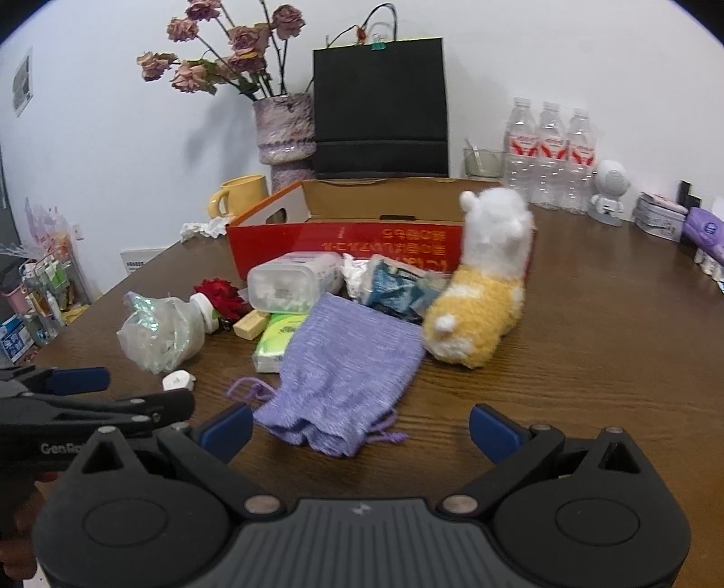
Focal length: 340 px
To drag the yellow-and-white plush alpaca away from the purple knit pouch, should I pull it leftward in the picture?
no
If the yellow-and-white plush alpaca slid into the purple knit pouch, which way would the purple knit pouch get knocked from the camera's view, right or left?
left
